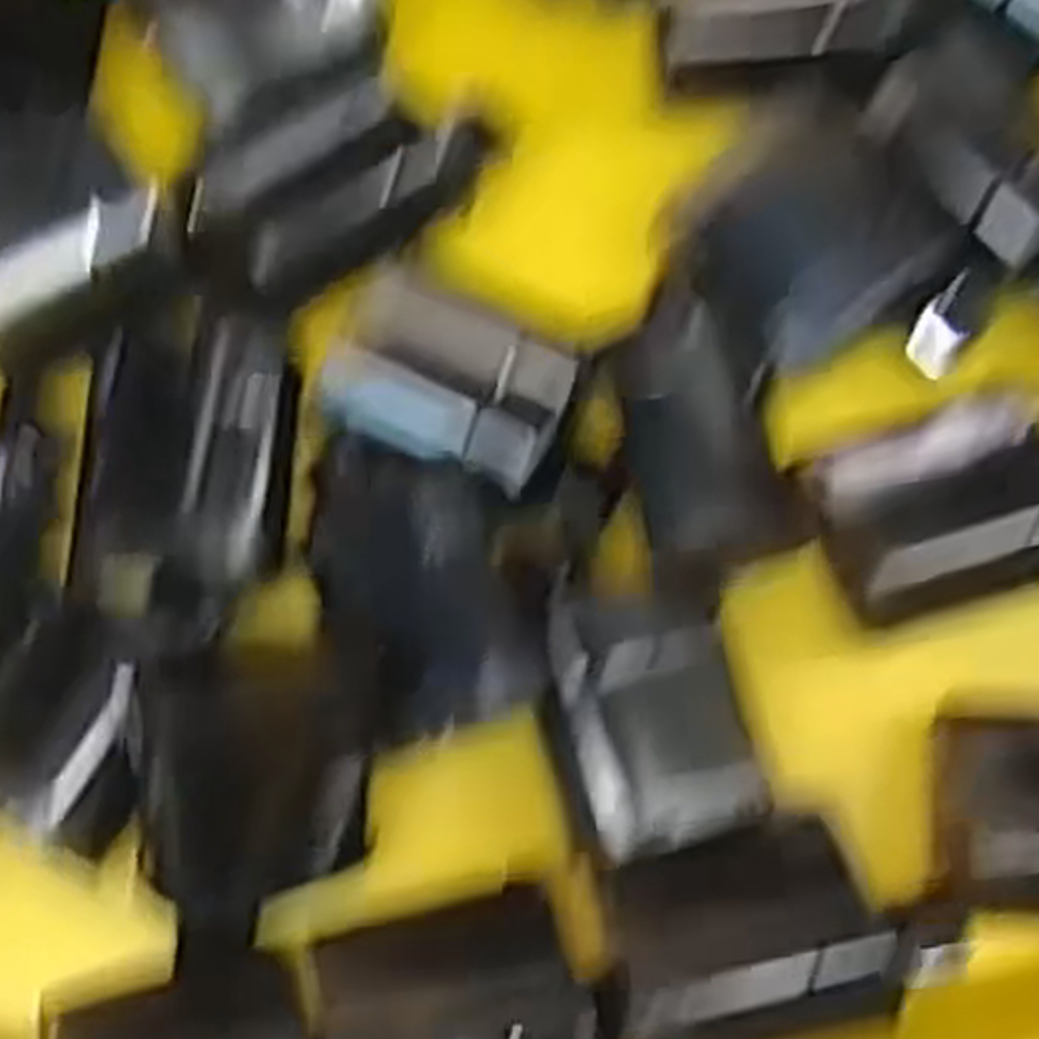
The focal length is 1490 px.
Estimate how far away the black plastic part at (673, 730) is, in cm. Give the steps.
Endpoints: (588, 593), (671, 853)
Physical span ≈ 4.5 cm
Span in pixels = √((671 − 588)² + (853 − 593)²) = 273 px
Depth = focal length × physical span ÷ span in pixels = 1490 × 4.5 ÷ 273 = 24.6 cm
